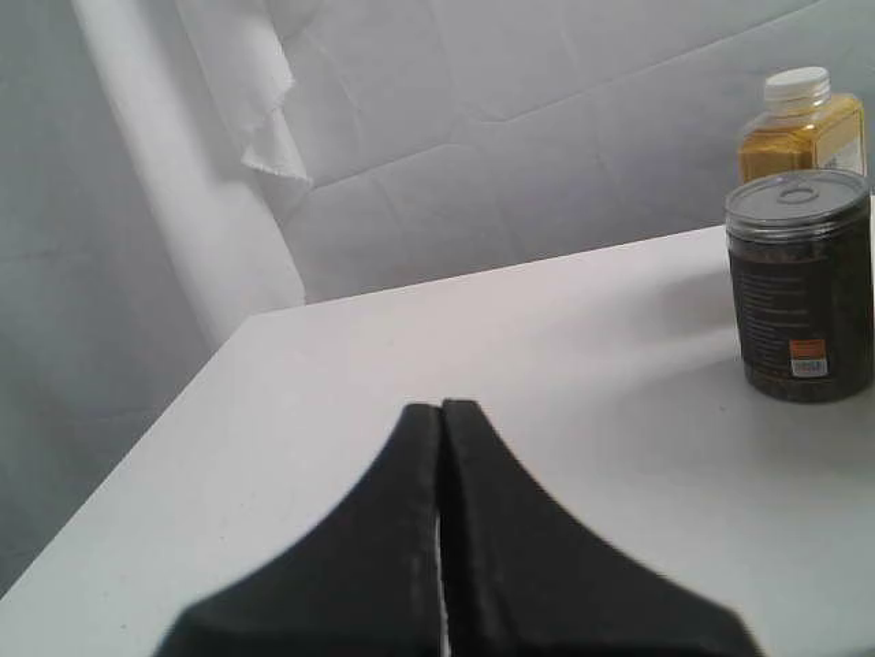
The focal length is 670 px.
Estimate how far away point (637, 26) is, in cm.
70.7
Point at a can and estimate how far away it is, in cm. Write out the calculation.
Position in the image: (800, 289)
Opposite edges: (796, 170), (804, 403)
Apparent span = sqrt((804 - 796)**2 + (403 - 170)**2) = 233 px
True span ~ 13.3 cm
Distance from the camera = focal length * true span / apparent span = 670 * 13.3 / 233 = 38.2 cm
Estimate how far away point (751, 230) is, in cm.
36.3
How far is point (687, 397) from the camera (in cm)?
42.9
